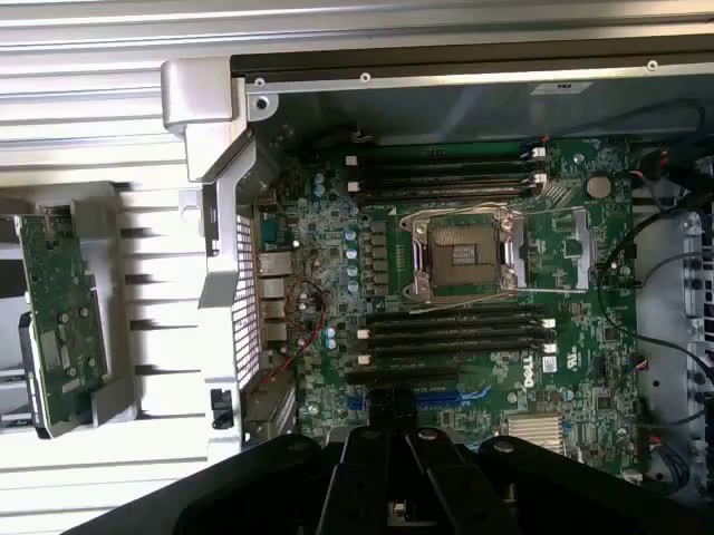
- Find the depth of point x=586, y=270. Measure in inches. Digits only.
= 11.8
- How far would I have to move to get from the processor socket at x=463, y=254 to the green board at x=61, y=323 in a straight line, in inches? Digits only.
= 12.1
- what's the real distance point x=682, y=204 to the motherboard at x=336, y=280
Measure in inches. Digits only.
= 10.8
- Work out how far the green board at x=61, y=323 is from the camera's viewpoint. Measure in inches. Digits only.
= 12.4
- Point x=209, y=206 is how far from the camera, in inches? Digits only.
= 8.8
